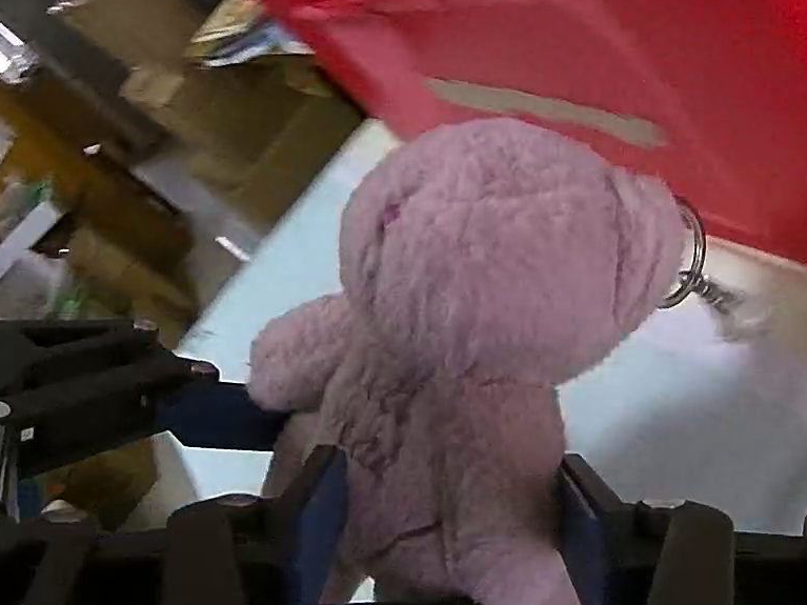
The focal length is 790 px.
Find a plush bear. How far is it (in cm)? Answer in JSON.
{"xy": [501, 259], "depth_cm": 12.0}
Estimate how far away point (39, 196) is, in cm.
225.0
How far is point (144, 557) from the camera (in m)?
0.081
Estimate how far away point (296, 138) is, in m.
1.439
